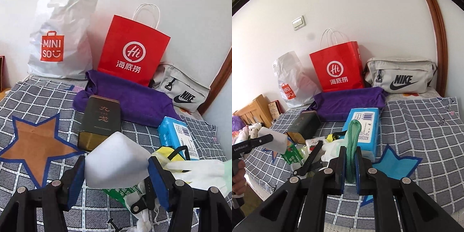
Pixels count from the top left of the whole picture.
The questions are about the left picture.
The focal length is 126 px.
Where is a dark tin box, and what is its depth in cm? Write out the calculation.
Pixel: (98, 120)
Opposite edges: (81, 121), (121, 130)
Size in pixels = √((121 - 81)² + (130 - 121)²) = 41 px
Physical size ≈ 7.7 cm
Distance = focal length · physical size / size in pixels = 126 · 7.7 / 41 = 23.7 cm
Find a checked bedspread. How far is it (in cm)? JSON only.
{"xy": [17, 179], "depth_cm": 15.6}
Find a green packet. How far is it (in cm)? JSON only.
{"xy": [122, 192], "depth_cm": 18.3}
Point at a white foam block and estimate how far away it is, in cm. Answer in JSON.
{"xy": [117, 160], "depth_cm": 9.4}
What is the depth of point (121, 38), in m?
0.366
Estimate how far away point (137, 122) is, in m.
0.359
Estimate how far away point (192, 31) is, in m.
0.411
